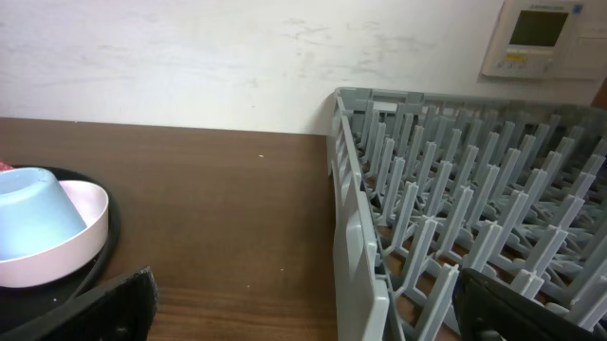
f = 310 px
Looking at this photo, what's the depth of the grey rack @ (455, 218)? Give it in mm.
Answer: 310 mm.
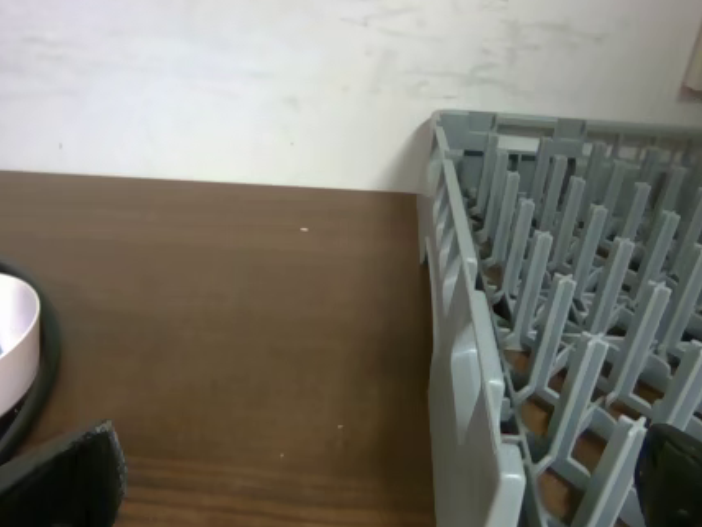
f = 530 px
Looking at this photo, what's the depth of the spot at (91, 371)? Give it in mm.
Answer: 353 mm.
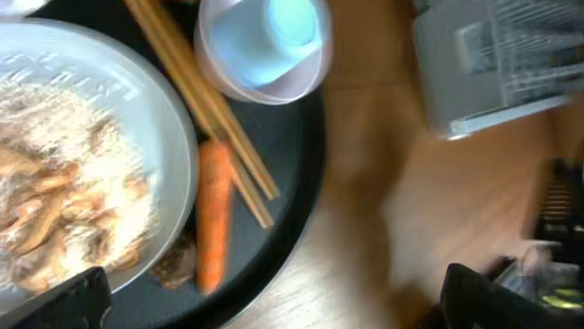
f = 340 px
Looking at this photo, what's the depth of the rice @ (56, 117)? Give it in mm.
Answer: 225 mm.
